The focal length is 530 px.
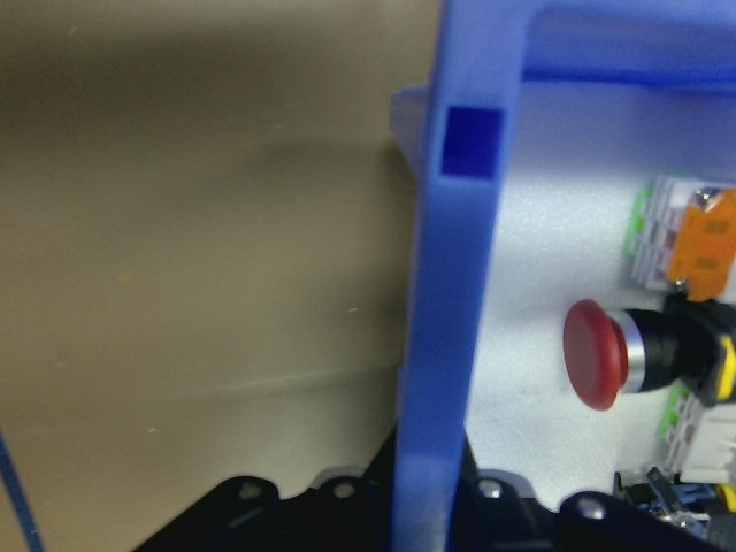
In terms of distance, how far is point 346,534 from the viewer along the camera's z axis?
100 mm

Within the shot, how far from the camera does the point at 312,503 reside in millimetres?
108

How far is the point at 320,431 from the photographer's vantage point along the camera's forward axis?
0.256 metres

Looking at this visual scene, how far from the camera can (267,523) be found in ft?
0.335

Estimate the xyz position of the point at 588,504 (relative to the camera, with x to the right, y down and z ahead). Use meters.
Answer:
(0.042, 0.045, 0.104)

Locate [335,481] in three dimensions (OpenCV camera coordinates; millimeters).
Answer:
(-8, 45, 117)

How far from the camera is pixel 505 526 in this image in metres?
0.100

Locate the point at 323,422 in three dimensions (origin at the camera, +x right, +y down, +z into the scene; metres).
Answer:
(-0.024, 0.070, 0.255)

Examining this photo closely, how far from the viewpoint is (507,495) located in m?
0.110

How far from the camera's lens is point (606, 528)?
0.099 meters

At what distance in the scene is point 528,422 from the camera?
0.740 feet

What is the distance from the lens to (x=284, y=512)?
0.344ft
